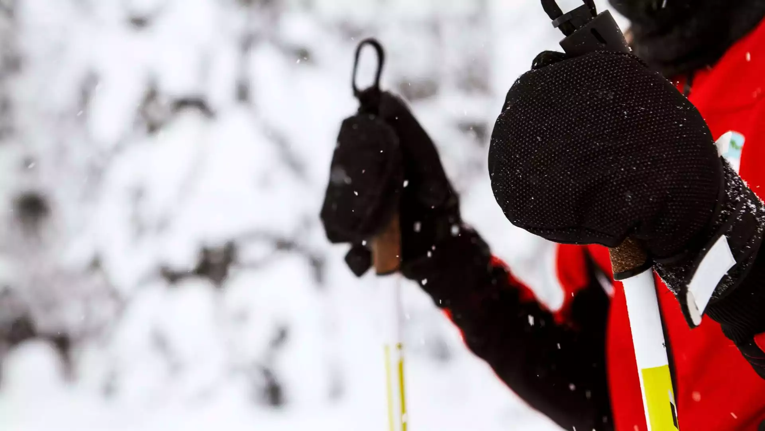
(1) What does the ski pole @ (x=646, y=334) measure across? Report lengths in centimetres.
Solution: 1.7 centimetres
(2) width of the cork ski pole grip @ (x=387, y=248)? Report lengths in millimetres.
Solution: 26 millimetres
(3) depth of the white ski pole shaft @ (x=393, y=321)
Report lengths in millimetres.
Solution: 610 millimetres
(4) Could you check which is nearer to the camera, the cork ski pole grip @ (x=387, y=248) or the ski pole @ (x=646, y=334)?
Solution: the ski pole
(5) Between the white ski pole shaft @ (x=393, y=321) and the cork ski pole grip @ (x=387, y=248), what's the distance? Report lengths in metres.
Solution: 0.088 metres
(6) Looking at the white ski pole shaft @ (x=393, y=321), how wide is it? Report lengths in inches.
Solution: 0.6 inches
